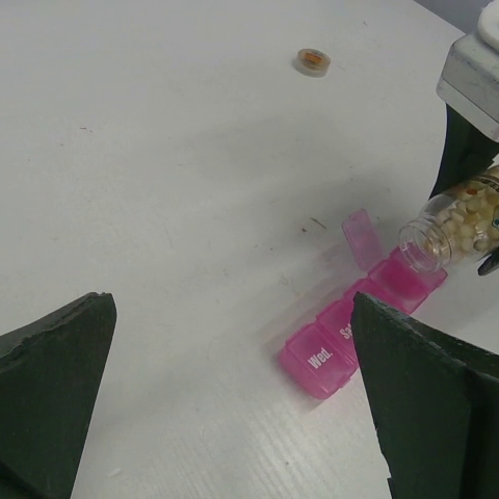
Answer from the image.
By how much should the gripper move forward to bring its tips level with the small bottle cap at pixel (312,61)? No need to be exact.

39 centimeters or so.

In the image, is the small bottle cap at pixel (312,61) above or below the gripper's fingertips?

In the image, the small bottle cap at pixel (312,61) is above the gripper's fingertips.

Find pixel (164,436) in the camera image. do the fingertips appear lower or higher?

The fingertips are higher in the camera image.

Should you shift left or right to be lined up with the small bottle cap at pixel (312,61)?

From what I can see, right.

